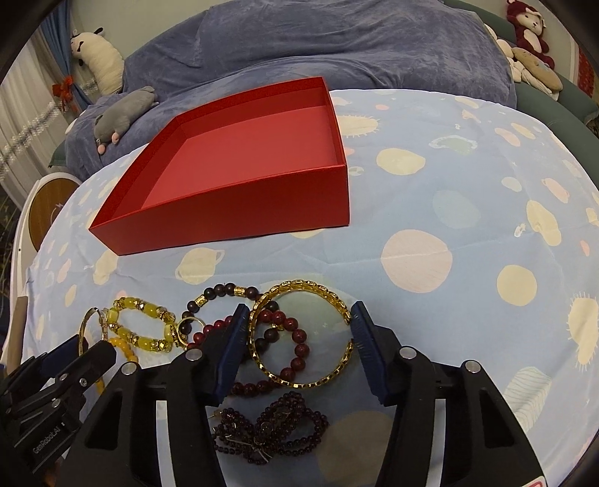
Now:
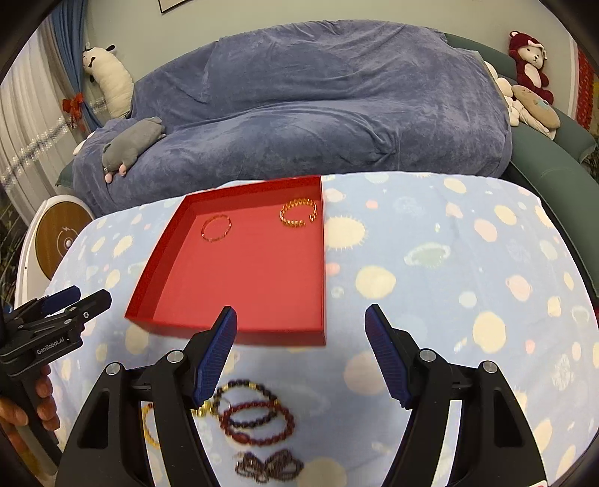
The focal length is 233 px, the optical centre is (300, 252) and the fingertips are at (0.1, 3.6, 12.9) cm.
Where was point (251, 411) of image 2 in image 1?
[236, 332]
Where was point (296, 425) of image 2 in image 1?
[311, 352]
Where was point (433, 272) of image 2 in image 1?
[465, 157]
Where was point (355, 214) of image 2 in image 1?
[364, 113]
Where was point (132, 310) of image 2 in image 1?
[103, 216]
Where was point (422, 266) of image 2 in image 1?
[452, 150]
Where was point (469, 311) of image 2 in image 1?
[518, 194]
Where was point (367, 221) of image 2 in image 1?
[379, 117]
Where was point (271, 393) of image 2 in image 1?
[269, 299]
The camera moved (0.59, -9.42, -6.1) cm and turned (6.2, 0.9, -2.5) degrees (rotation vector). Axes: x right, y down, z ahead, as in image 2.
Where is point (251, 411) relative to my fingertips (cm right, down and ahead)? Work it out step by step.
In image 1: (236, 332)
Lens distortion: too large to triangulate
Estimated depth ~ 18.4 cm
Right of the camera ~ -4.9 cm
Down from the camera ~ 15.5 cm
From the fingertips = (right, down, depth) - fingertips = (-4.9, 15.5, 18.4) - (0.1, 3.6, 12.9) = (-5.0, 11.9, 5.5) cm
Is that point where the fingertips would close? no
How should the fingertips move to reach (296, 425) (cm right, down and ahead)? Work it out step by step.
In image 1: (311, 352)
Lens distortion: too large to triangulate
Estimated depth ~ 17.0 cm
Right of the camera ~ -0.4 cm
Down from the camera ~ 16.0 cm
From the fingertips = (right, down, depth) - fingertips = (-0.4, 16.0, 17.0) - (0.1, 3.6, 12.9) = (-0.5, 12.4, 4.1) cm
Is that point where the fingertips would close? no
